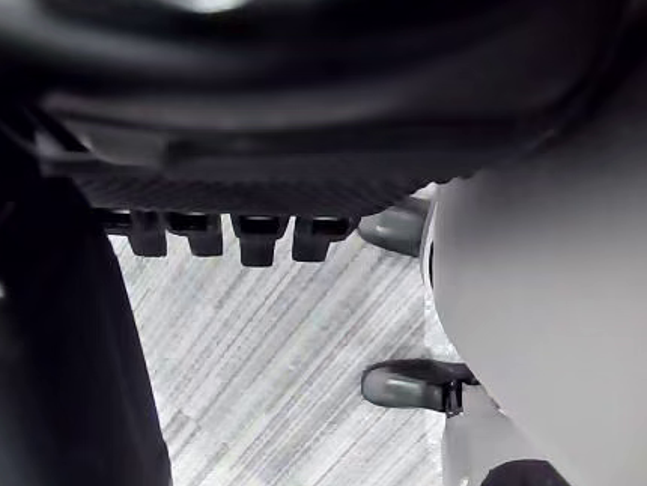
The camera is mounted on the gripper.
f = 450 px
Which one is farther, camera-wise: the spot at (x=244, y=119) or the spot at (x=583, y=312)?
the spot at (x=583, y=312)
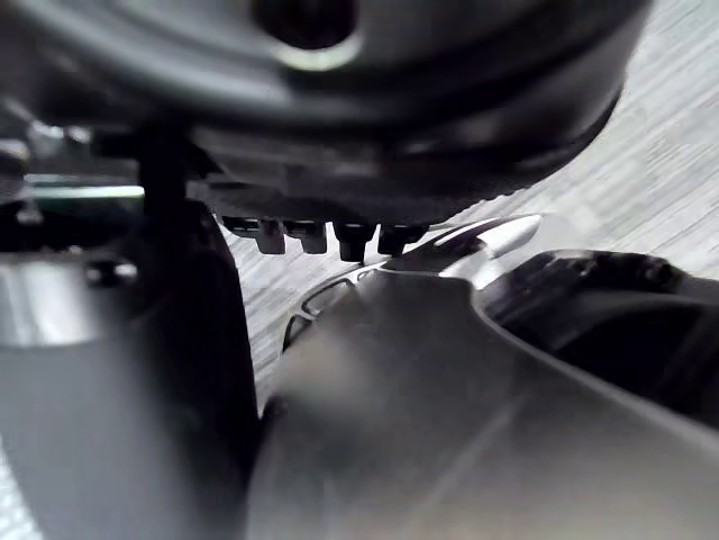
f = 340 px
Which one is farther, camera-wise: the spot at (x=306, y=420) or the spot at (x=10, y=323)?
the spot at (x=306, y=420)
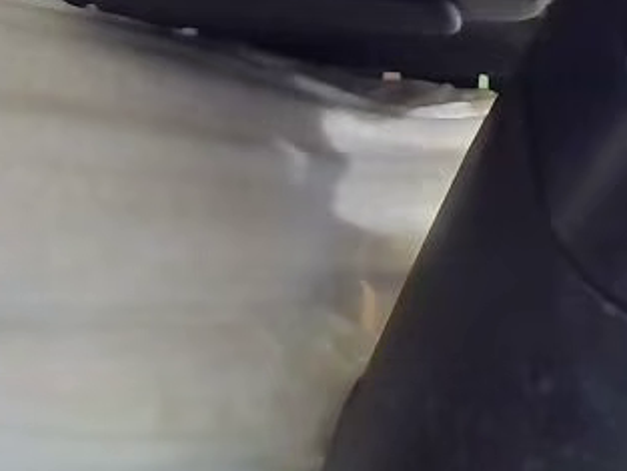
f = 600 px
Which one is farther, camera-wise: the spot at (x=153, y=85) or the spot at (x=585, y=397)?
the spot at (x=153, y=85)
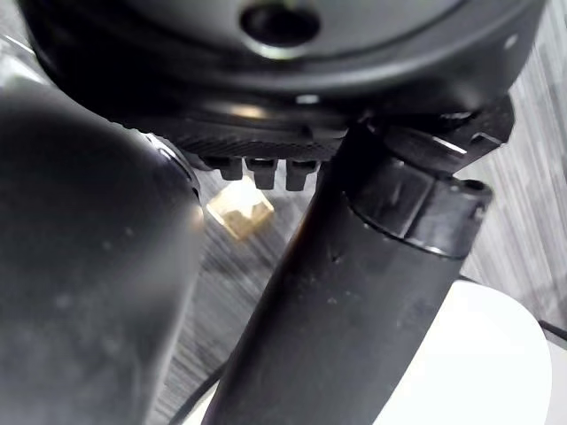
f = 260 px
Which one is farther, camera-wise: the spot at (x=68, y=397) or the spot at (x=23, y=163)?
the spot at (x=23, y=163)
